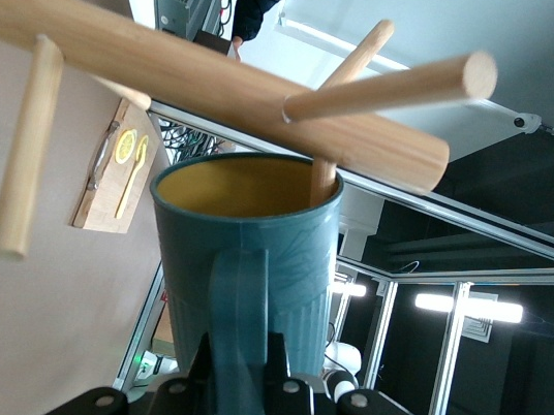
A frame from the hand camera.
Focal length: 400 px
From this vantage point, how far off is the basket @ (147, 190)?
No basket in view, so I can't say.
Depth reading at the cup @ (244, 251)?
I'd say 0.134 metres.
